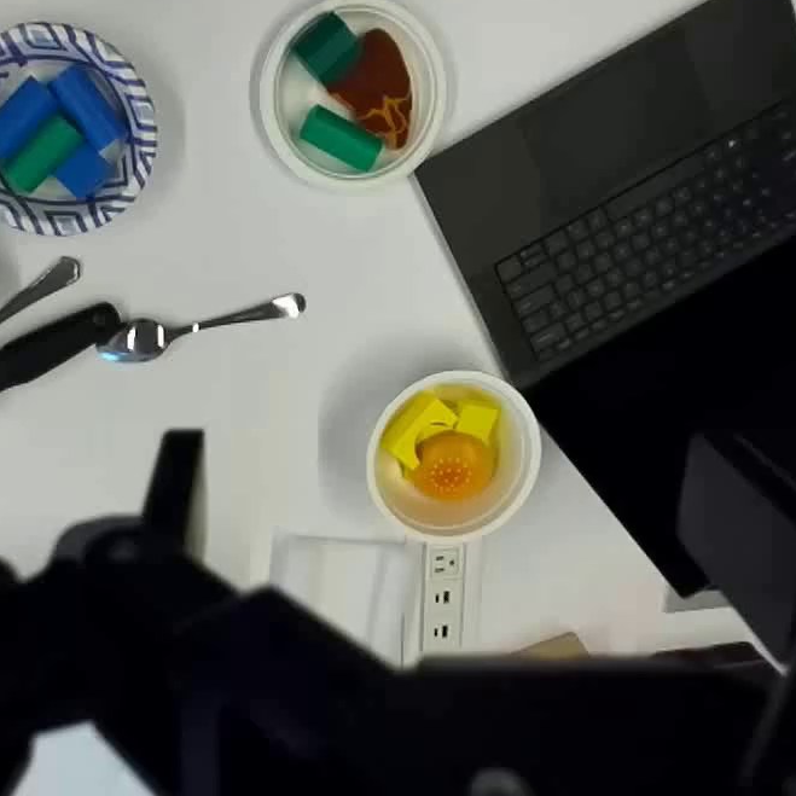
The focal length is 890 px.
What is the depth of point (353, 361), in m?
0.78
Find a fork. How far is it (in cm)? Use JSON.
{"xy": [22, 301], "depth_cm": 70.8}
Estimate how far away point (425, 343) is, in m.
0.79
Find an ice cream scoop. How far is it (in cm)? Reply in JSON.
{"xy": [28, 354], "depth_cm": 70.5}
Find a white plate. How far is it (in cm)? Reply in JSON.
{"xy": [269, 108], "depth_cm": 68.9}
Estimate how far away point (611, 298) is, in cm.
79.6
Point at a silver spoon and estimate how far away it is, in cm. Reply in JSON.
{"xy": [232, 319], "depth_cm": 74.4}
